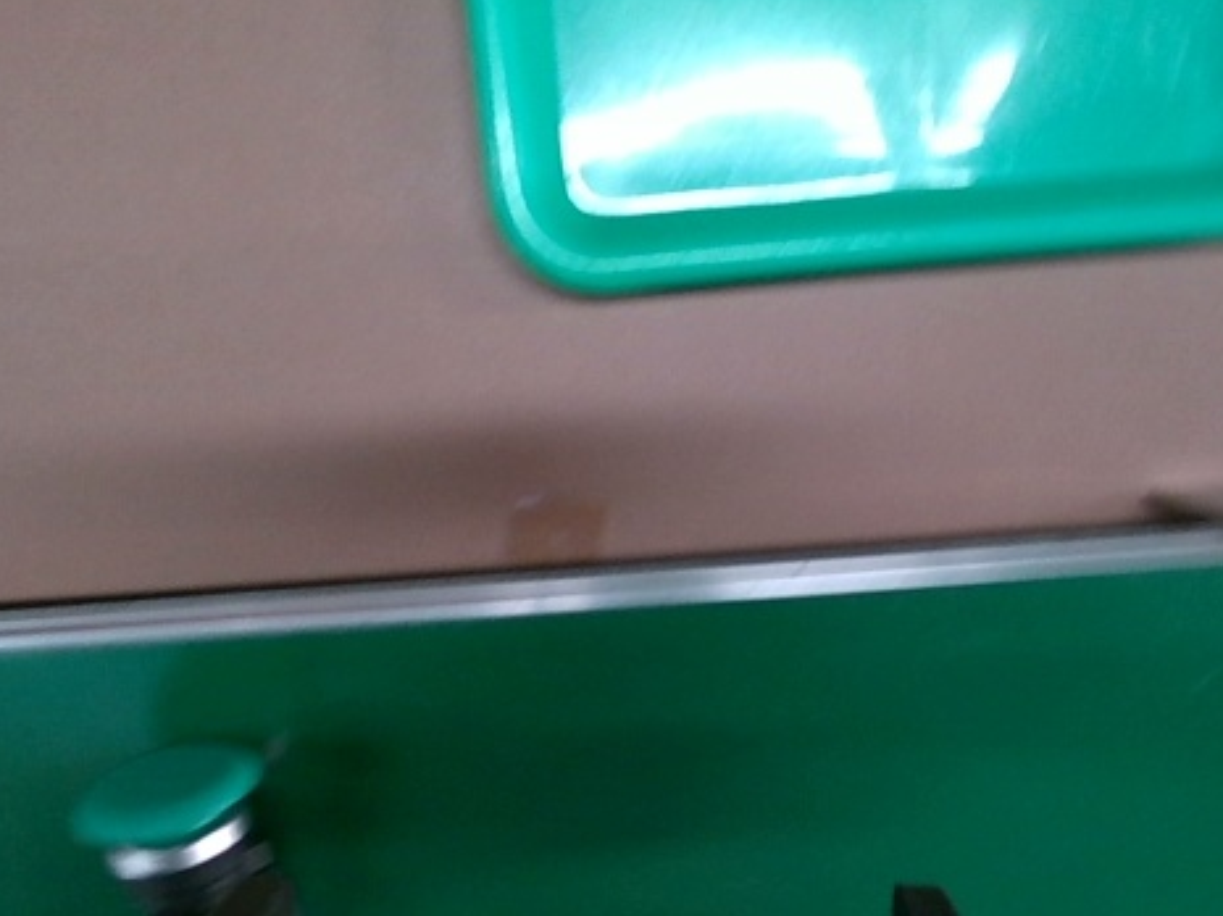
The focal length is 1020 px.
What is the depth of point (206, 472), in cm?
30.7
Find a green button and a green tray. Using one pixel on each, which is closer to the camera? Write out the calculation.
Green button: at (164, 798), depth: about 23.6 cm
Green tray: at (735, 90), depth: about 28.9 cm
Depths: 23.6 < 28.9
Closer to the camera: green button
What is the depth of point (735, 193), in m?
0.295
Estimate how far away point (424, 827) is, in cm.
26.0
